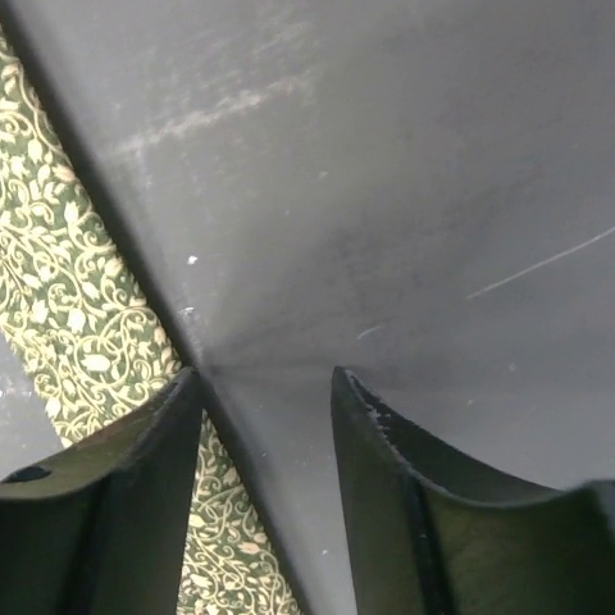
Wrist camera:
**Fingertips to the fabric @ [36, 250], what's the distance in cm?**
7.7 centimetres

